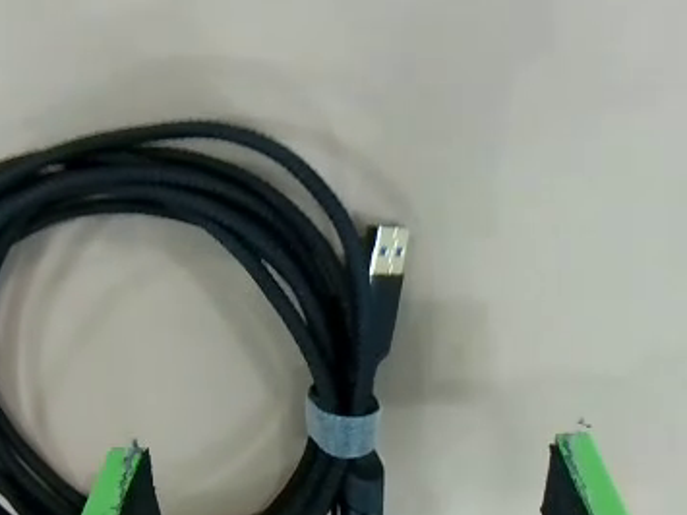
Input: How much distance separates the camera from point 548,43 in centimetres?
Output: ~16.9 centimetres.
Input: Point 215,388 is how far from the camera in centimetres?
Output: ~18.8 centimetres.
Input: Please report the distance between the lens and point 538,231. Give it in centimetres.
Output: ~18.0 centimetres.
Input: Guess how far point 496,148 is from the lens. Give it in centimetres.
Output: ~17.5 centimetres.
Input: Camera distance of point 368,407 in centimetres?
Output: ~16.6 centimetres.
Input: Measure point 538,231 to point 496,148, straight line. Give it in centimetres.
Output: ~2.5 centimetres.
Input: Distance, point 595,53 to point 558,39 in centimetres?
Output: ~1.1 centimetres.
